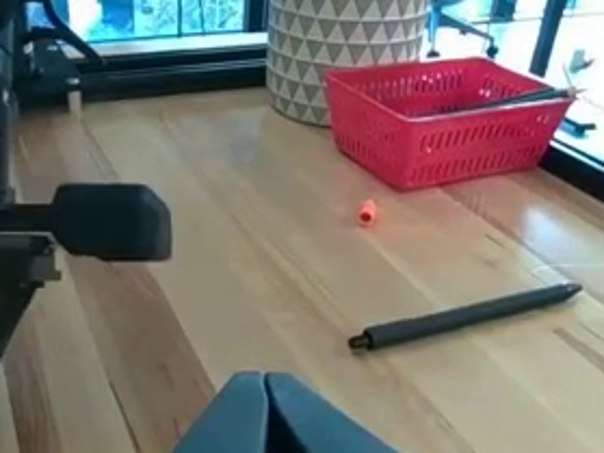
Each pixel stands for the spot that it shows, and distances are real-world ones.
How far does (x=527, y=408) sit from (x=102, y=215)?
7.94 inches

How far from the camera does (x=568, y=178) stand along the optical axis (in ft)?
1.780

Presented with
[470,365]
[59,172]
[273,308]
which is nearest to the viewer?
[470,365]

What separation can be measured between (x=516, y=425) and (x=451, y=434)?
30 mm

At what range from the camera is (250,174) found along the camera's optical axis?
51.1cm

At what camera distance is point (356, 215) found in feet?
1.540

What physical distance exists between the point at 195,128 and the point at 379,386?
0.323 m

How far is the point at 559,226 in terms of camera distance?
480mm

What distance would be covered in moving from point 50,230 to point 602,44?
442.6 cm

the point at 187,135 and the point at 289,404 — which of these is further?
the point at 187,135

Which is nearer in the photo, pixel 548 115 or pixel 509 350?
pixel 509 350

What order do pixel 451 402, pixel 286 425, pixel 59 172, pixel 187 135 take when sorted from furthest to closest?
1. pixel 187 135
2. pixel 59 172
3. pixel 451 402
4. pixel 286 425

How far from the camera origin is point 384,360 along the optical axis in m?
0.339

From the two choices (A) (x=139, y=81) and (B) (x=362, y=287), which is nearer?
(B) (x=362, y=287)

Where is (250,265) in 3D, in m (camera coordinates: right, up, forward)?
(-0.031, -0.023, 0.403)

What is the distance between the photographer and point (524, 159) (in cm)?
54.6

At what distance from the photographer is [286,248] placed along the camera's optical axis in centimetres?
42.4

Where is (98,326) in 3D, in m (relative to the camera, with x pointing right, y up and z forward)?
(-0.102, -0.049, 0.339)

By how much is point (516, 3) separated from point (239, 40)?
11.423 feet

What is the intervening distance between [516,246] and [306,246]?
129 mm

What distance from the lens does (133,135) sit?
55.9 cm

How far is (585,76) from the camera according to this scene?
12.493ft

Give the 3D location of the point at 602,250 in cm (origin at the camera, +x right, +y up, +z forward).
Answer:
(18.0, -1.6, 45.5)
